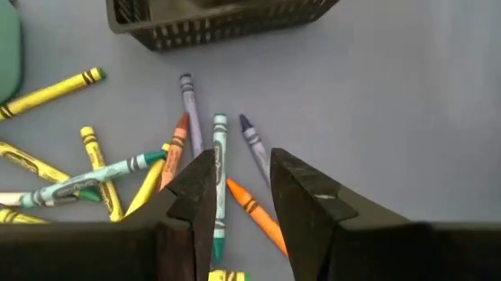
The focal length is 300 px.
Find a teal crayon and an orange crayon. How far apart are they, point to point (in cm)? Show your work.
Teal crayon: at (59, 190), depth ≈ 17.9 cm
Orange crayon: at (268, 225), depth ≈ 17.8 cm
Gap in the image plane ≈ 12.9 cm
Depth gap = 17.9 - 17.8 = 0.1 cm
Straight-line distance = √(gap in the image plane² + depth gap²) = √(12.9² + 0.1²) = 12.9 cm
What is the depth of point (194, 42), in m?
0.213
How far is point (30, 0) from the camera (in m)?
0.235
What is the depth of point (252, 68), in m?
0.215
